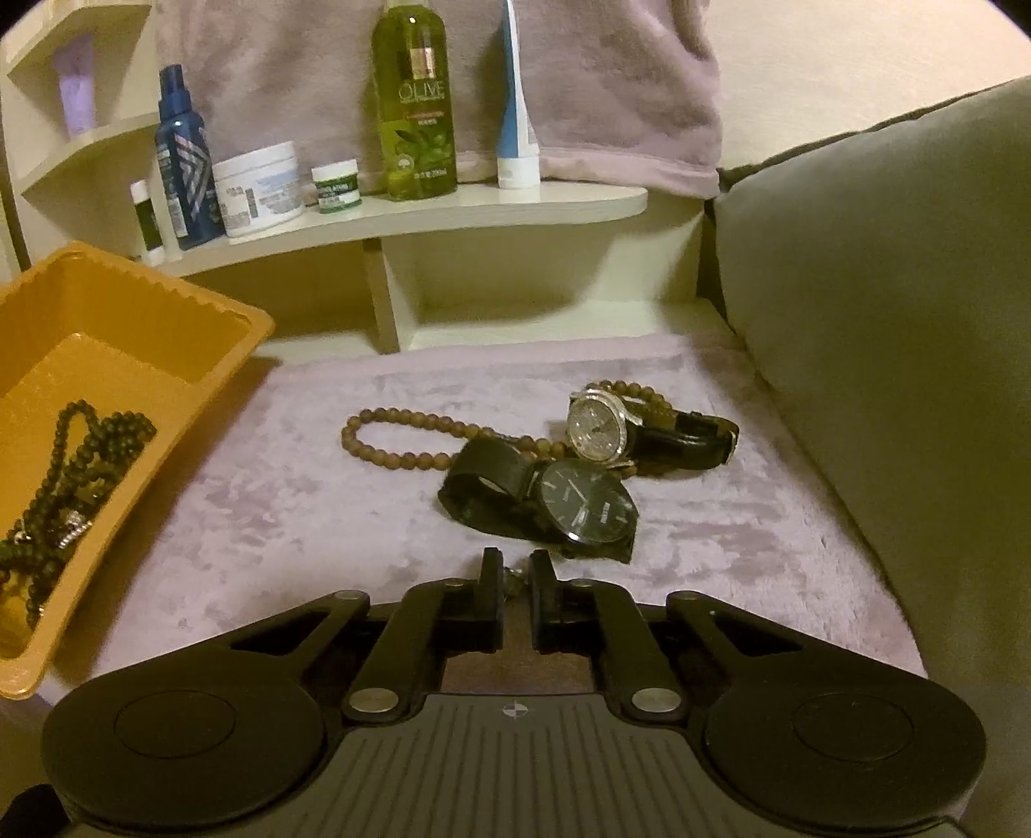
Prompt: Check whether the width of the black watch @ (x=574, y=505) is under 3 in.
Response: yes

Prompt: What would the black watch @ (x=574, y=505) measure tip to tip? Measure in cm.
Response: 7.8 cm

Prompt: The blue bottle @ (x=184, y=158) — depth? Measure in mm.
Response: 250 mm

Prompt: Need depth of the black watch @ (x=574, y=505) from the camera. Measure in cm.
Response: 18.2 cm

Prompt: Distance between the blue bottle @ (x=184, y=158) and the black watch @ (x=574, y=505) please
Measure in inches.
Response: 14.3 in

